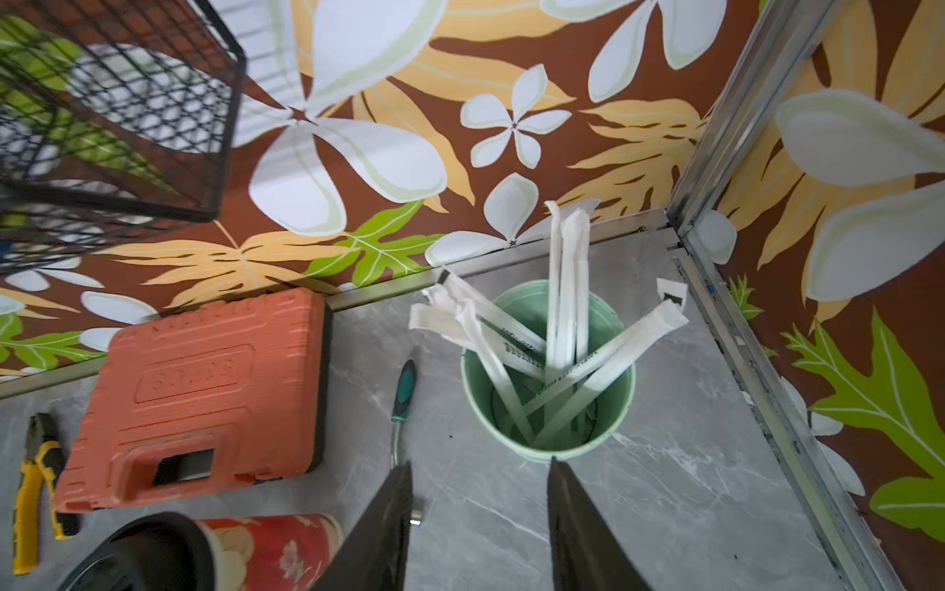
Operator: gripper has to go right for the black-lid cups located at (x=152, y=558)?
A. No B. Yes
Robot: A
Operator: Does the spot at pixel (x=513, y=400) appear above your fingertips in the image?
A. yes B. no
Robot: A
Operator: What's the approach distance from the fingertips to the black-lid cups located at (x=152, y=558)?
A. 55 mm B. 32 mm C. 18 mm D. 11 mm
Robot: B
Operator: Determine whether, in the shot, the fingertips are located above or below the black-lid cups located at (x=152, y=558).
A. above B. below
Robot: A
